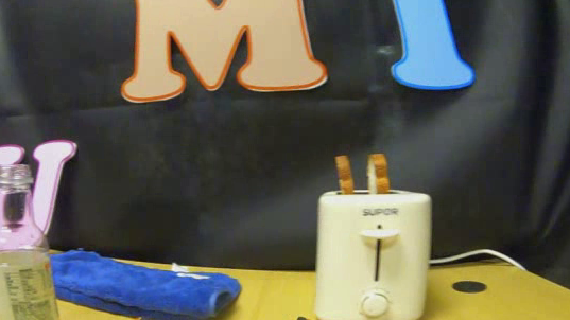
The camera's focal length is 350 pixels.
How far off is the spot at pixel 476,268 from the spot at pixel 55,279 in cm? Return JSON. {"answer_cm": 72.8}
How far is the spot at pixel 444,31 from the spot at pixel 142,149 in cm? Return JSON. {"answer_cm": 66.7}
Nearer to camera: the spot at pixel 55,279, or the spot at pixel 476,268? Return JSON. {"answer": "spot at pixel 55,279"}
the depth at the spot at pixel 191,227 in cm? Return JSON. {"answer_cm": 64.8}
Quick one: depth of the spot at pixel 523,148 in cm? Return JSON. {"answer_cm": 54.6}
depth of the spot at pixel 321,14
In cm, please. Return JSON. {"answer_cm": 61.9}
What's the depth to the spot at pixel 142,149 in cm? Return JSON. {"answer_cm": 62.7}
